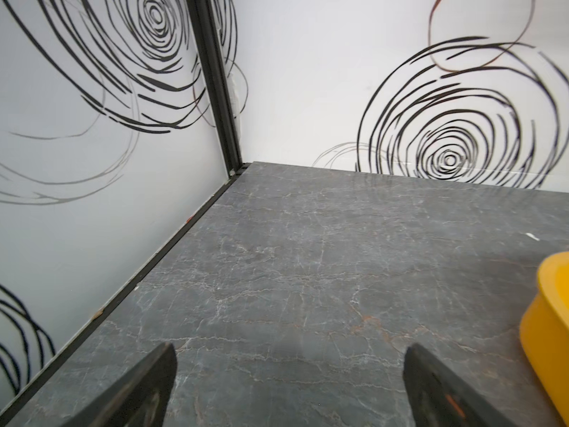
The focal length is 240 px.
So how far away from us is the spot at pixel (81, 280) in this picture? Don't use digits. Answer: Thirty centimetres.
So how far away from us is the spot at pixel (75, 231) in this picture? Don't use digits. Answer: Twenty-nine centimetres.
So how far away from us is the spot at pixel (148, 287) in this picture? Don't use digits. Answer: Twenty-eight centimetres.
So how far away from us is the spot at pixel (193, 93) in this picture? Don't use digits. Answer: Forty-four centimetres.
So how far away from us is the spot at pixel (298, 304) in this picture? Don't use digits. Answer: Twenty-five centimetres.
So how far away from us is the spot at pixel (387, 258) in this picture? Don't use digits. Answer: Twenty-eight centimetres.
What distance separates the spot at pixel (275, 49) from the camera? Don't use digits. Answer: Forty-four centimetres.
